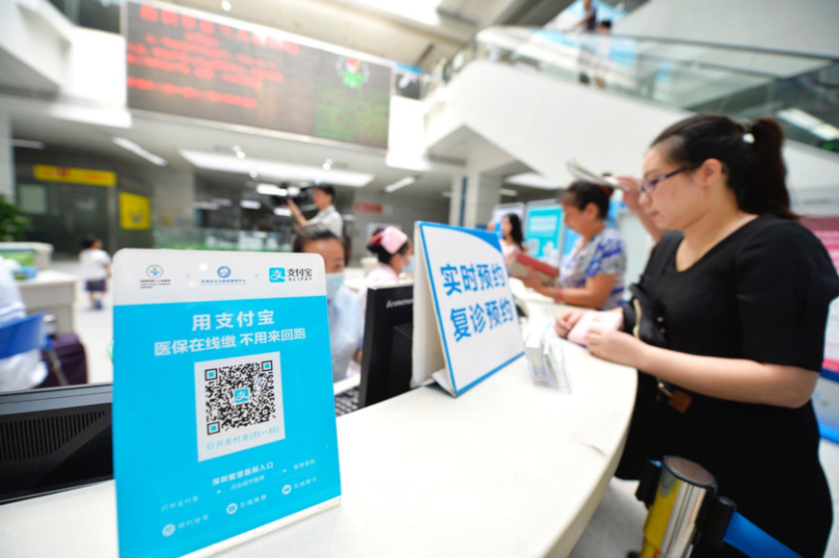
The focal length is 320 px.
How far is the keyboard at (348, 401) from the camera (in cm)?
81.3
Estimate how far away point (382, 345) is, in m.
0.726
